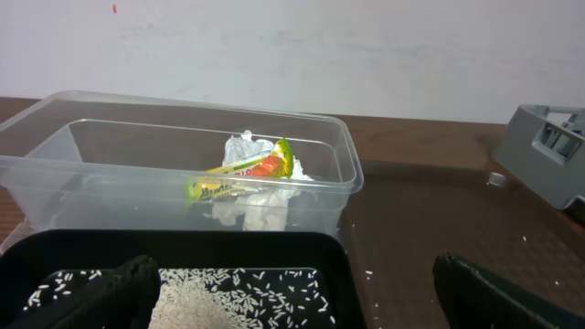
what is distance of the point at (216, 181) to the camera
24.2 centimetres
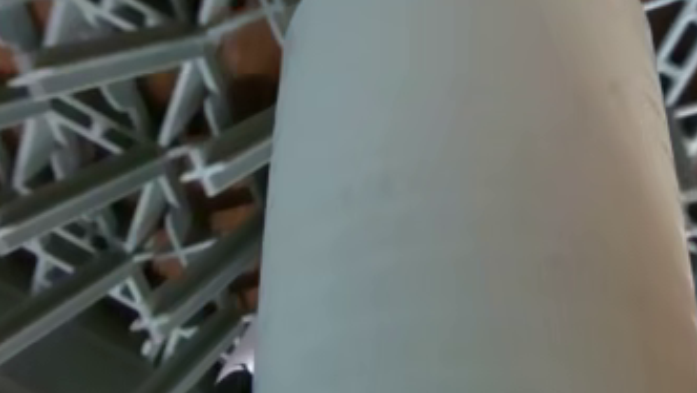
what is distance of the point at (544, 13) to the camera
9.4 centimetres
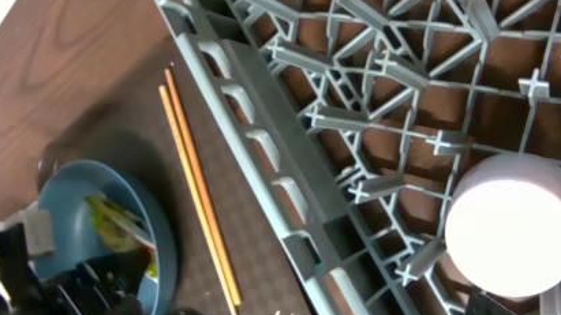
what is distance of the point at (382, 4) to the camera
32.3 centimetres
